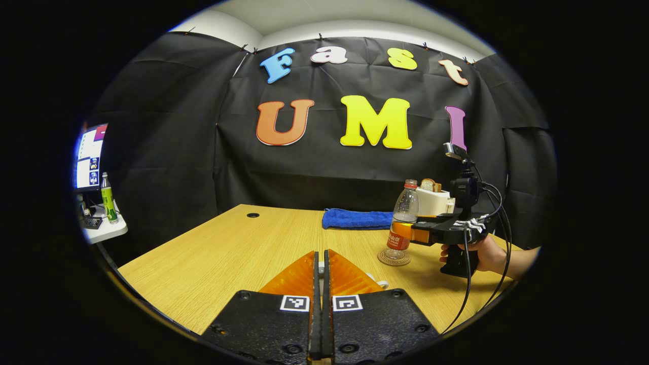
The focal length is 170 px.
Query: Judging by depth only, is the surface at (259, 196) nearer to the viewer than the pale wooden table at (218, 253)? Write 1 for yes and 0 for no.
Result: 0
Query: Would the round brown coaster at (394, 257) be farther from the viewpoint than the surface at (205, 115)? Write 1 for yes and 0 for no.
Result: 0
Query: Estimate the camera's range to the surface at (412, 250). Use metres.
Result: Its depth is about 0.367 m.
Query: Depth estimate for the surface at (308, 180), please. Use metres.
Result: Estimated at 0.736 m.
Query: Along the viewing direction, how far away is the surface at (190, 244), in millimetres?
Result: It's 293 mm away.
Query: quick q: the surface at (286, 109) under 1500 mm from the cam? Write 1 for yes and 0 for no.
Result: 1
